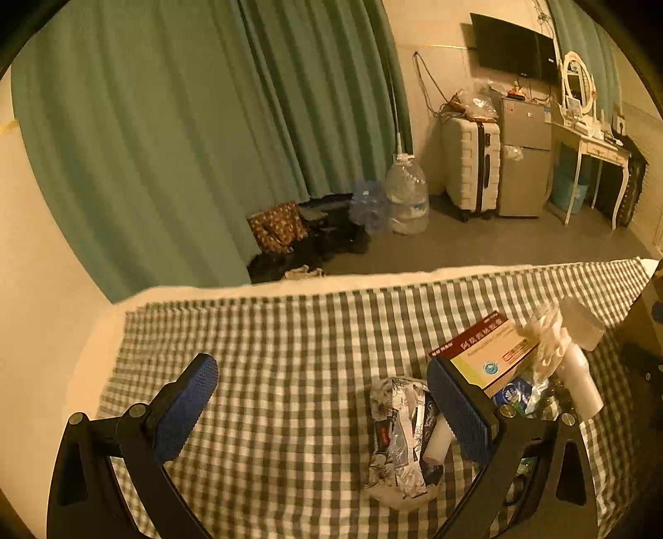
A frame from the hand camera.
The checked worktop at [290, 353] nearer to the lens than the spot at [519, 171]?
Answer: yes
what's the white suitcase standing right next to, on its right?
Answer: it's next to a small grey fridge.
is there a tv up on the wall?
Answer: yes, there's a dark flat screen on the wall.
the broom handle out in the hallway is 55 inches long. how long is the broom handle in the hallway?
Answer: the broom handle is 55 inches long.
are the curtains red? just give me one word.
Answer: no
